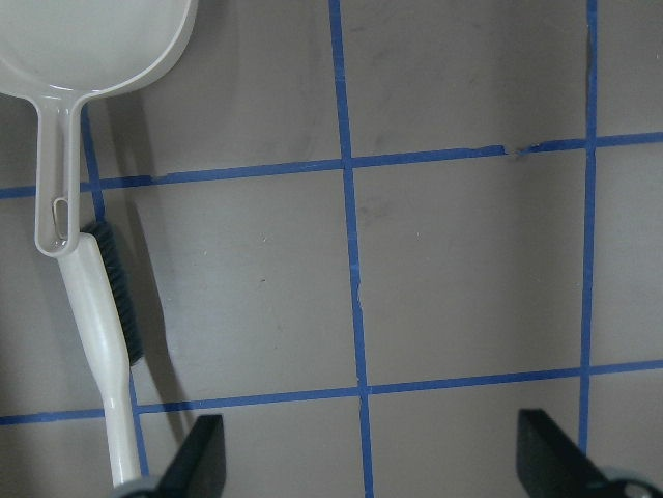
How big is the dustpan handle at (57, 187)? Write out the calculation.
Actual size ≈ 13.3 cm
Endpoints: (57, 256), (58, 100)
Size in the image = √((58 − 57)² + (256 − 100)²) = 156 px
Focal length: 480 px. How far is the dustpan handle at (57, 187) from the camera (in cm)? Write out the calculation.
Depth = focal length × actual size / size in the image = 480 × 13.3 / 156 = 40.9 cm
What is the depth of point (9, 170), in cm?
46.5
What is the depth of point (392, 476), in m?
0.536
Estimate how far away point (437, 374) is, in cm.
51.4
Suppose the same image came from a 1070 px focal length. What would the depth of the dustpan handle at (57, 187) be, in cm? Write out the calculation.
Depth = focal length × actual size / size in the image = 1070 × 13.3 / 156 = 91.2 cm
